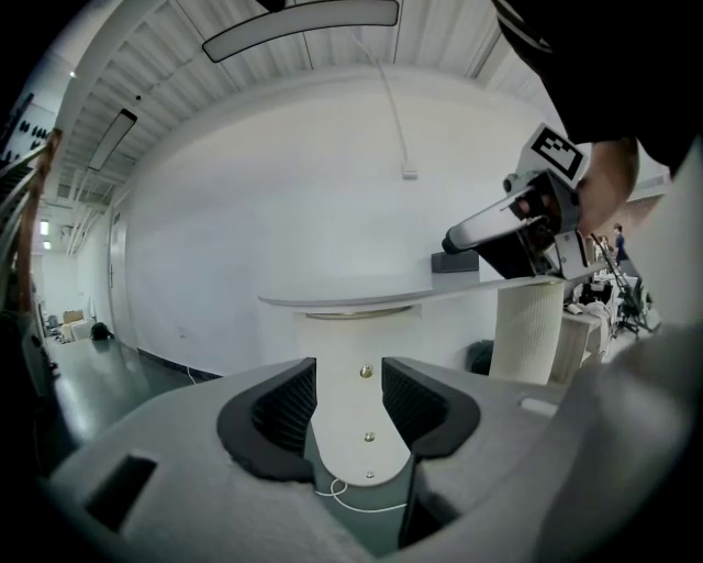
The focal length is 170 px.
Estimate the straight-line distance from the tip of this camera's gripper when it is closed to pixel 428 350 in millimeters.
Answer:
913

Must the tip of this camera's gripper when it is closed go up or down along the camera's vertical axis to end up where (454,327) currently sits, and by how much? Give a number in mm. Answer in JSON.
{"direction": "down", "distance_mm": 215}

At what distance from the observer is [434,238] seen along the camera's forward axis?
0.85 m

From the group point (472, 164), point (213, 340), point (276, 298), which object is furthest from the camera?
point (213, 340)

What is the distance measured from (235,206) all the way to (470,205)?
1.47 metres

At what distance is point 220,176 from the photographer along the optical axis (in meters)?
0.89

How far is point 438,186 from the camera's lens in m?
0.83

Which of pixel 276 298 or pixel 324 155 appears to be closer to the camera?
pixel 276 298

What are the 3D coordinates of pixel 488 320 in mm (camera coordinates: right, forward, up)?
(823, 823, -247)

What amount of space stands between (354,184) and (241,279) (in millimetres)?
878

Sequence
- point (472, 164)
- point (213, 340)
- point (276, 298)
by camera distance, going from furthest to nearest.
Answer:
point (213, 340)
point (472, 164)
point (276, 298)

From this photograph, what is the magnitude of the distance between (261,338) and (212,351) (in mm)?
500

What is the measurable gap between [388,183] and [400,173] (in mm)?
102

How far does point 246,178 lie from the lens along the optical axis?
881 mm

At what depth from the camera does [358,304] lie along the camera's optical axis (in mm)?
243

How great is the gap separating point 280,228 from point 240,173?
1.813 ft

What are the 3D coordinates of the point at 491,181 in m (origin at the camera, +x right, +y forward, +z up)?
(0.927, 0.813, 0.651)

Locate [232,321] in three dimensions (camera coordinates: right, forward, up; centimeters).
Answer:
(-77.7, 92.4, -27.3)

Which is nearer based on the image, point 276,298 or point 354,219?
point 276,298

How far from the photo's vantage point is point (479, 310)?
0.82m

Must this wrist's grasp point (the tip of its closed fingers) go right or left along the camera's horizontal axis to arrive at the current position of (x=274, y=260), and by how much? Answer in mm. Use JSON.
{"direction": "left", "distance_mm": 453}

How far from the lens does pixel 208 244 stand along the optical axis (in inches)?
35.99

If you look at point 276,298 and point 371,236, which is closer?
point 276,298

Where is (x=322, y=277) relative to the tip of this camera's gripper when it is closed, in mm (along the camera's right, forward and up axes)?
(-167, 768, 65)

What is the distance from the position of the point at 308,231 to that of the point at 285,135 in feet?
2.39

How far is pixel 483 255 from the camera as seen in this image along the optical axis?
16.0 cm

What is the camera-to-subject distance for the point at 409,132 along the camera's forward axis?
0.82 m
